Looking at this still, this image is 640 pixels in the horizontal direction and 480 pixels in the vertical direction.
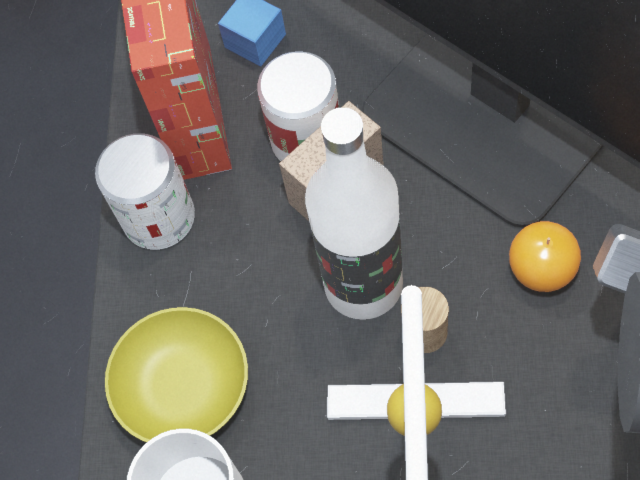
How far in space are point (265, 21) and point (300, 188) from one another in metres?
0.211

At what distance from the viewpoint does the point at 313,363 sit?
108.2 cm

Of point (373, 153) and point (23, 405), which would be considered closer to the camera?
point (373, 153)

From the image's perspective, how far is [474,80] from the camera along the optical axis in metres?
1.148

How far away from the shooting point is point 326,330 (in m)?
1.095

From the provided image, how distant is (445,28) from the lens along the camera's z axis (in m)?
1.086

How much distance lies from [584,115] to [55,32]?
147.6 cm

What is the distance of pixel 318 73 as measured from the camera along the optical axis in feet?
3.556

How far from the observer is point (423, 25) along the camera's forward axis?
1.112 m

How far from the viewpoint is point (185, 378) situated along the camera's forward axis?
1083 millimetres

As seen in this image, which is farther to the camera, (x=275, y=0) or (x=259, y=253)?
(x=275, y=0)

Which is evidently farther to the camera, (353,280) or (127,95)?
(127,95)

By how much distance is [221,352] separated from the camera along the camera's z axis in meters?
1.084

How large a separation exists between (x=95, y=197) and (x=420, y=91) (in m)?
1.061

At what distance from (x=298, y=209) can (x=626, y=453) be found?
1.260 feet

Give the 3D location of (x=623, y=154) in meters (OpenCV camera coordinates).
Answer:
(0.273, -0.077, 1.041)

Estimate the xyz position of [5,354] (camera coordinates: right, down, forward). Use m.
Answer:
(-0.543, 0.198, 1.996)
